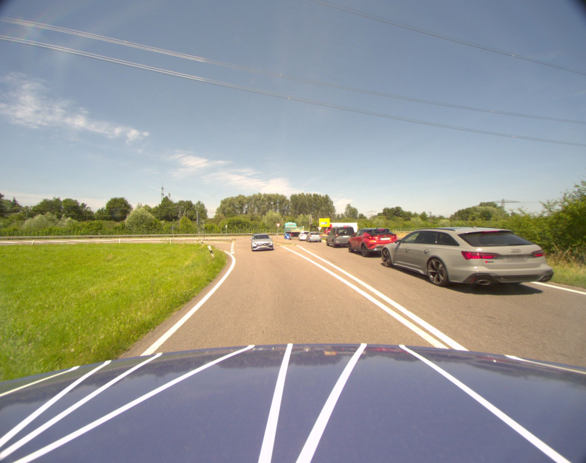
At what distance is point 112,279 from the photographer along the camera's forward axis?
10047 millimetres

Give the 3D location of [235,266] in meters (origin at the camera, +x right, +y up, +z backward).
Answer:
(-2.97, -1.80, -11.01)

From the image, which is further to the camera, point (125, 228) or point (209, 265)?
point (125, 228)

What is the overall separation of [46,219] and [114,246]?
3864 centimetres

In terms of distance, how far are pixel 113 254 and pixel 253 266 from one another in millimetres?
17977

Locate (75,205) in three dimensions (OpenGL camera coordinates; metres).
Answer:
(-73.41, 8.67, -72.46)

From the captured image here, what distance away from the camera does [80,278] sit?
10428mm

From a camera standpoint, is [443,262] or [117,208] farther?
[117,208]

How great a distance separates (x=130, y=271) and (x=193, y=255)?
22.7 feet

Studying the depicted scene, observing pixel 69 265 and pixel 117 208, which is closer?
pixel 69 265

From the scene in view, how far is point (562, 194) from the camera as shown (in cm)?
1238

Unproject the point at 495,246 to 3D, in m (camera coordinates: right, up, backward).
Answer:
(4.40, -0.34, -4.79)

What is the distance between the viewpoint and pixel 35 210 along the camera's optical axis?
7122 centimetres

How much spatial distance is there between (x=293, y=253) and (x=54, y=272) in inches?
560

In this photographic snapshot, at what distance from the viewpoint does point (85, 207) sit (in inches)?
2977

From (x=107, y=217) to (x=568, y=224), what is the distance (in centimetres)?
10573

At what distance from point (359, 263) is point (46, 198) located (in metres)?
104

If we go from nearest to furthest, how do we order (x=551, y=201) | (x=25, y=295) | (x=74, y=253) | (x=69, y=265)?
(x=25, y=295) < (x=551, y=201) < (x=69, y=265) < (x=74, y=253)

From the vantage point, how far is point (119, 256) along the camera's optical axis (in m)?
19.6

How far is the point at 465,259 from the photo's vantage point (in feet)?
15.7

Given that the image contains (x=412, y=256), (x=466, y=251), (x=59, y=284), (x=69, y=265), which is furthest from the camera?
(x=69, y=265)

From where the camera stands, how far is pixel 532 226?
558 inches

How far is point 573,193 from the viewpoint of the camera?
38.6ft
